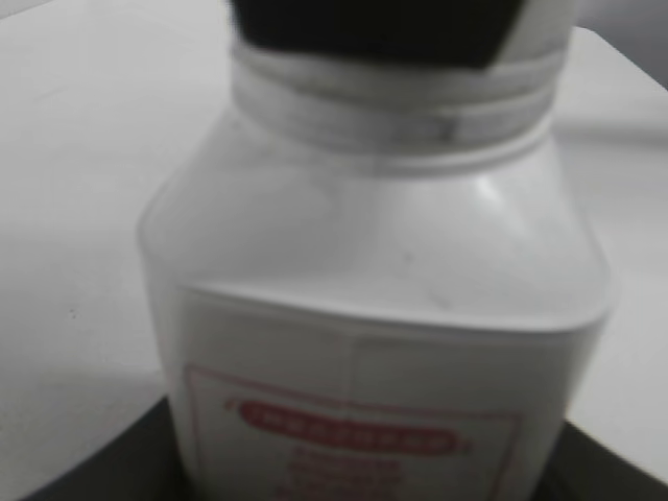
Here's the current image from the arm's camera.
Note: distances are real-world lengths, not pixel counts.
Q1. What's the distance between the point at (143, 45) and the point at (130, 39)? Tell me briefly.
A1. 2 cm or so.

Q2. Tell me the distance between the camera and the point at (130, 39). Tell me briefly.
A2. 42 cm, roughly.

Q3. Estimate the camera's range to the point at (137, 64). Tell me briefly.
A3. Roughly 37 cm.

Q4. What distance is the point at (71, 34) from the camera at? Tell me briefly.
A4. Estimated at 42 cm.

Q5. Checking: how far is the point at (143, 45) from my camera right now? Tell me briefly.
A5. It's 41 cm away.

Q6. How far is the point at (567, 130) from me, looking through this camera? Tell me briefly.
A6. Its depth is about 31 cm.

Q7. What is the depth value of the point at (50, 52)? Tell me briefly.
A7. The camera is 38 cm from the point at (50, 52).

